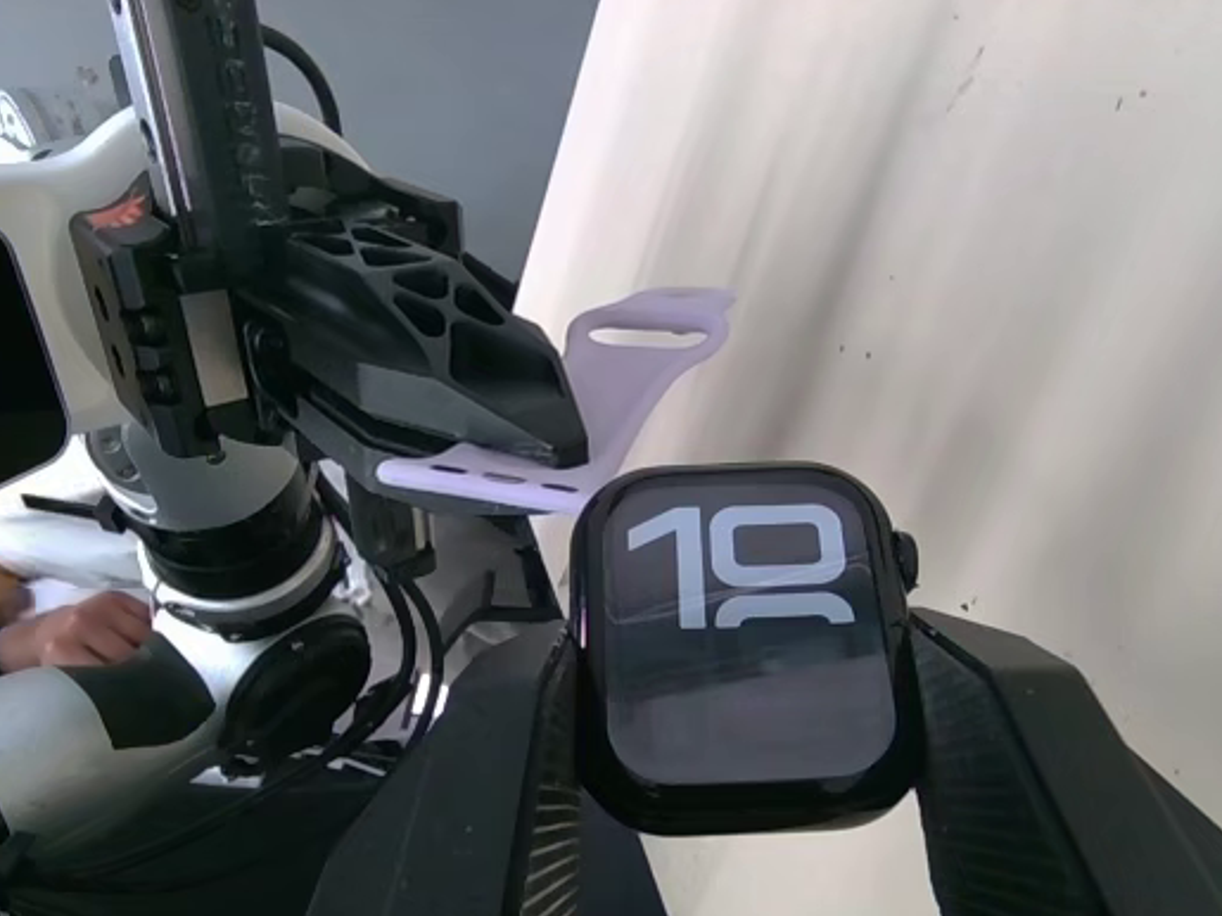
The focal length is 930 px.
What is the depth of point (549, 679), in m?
0.09
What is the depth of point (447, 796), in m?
0.07
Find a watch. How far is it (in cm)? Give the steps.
Location: (746, 632)
Endpoints: (736, 466), (755, 831)
Apparent size = √((755 − 736)² + (831 − 466)²) = 365 px
Real size ≈ 4.0 cm
Depth = focal length × real size / apparent size = 930 × 4.0 / 365 = 10.2 cm
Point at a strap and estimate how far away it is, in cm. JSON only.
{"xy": [596, 409], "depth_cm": 12.8}
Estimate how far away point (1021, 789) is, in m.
0.07
